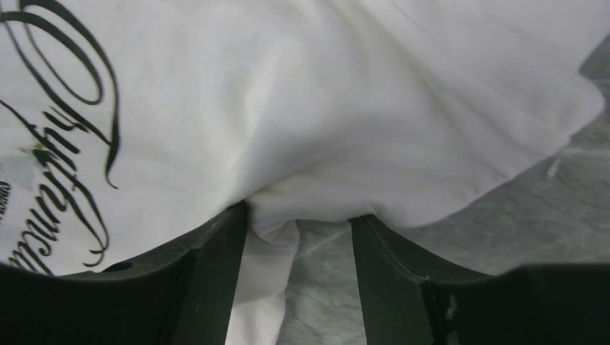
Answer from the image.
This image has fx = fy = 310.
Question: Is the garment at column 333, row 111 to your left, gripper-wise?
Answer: No.

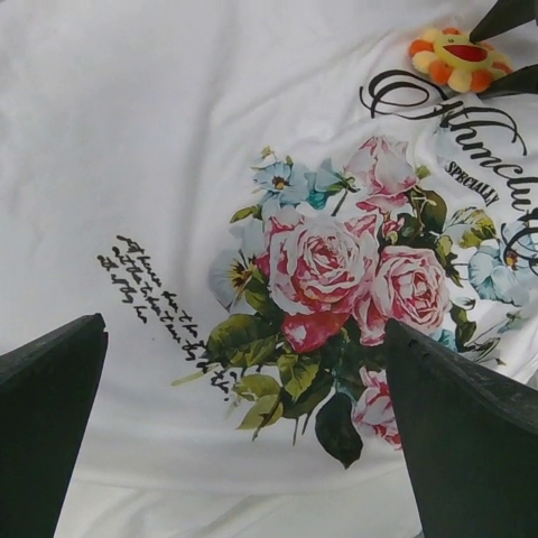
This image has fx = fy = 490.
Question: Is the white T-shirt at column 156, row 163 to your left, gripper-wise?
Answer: Yes.

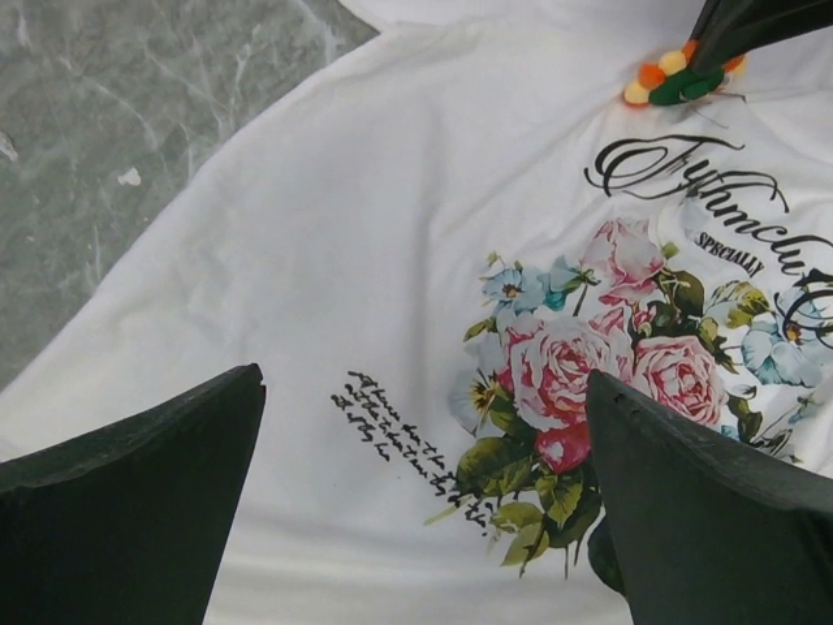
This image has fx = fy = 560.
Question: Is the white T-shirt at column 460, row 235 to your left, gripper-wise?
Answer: No.

